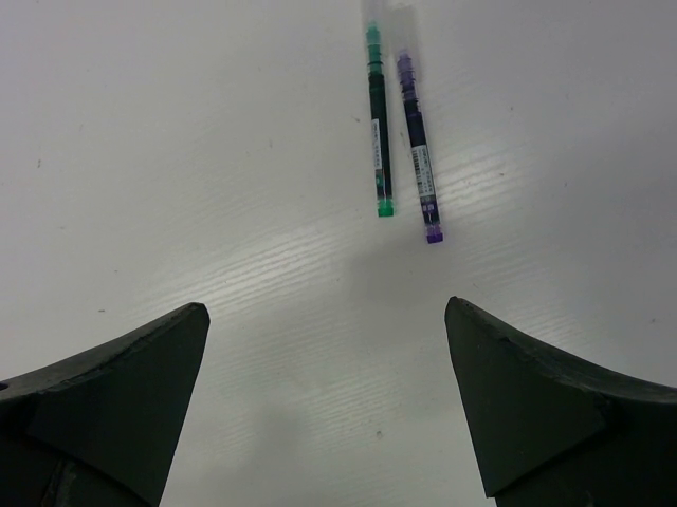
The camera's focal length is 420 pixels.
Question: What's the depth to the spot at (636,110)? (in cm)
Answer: 23.1 centimeters.

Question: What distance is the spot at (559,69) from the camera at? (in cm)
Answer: 23.7 centimeters.

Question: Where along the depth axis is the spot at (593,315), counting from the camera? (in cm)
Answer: 24.1 centimeters.

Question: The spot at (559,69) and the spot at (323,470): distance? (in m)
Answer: 0.288 meters.

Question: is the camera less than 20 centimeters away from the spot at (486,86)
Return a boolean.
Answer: False

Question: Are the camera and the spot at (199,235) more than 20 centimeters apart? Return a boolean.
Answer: True

